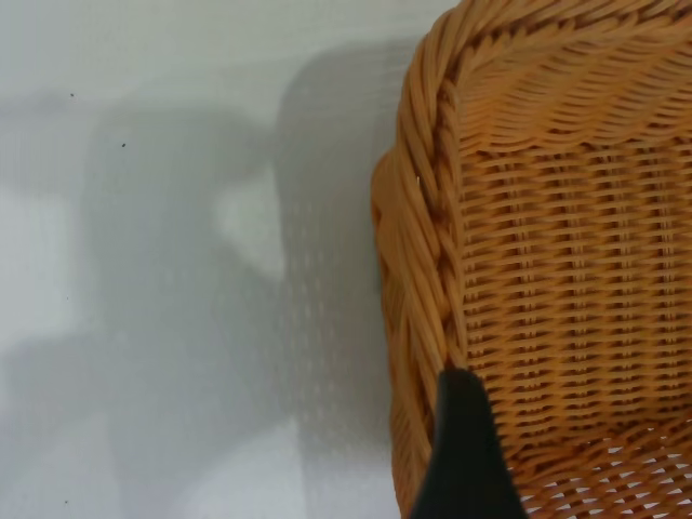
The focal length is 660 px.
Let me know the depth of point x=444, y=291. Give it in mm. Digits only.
165
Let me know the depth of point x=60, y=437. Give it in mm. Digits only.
228
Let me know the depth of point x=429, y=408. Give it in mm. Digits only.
165
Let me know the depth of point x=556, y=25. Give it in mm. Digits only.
171
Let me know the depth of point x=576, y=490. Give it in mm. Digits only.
87
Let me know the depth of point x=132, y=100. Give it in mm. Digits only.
227
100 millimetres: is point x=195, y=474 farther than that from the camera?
yes
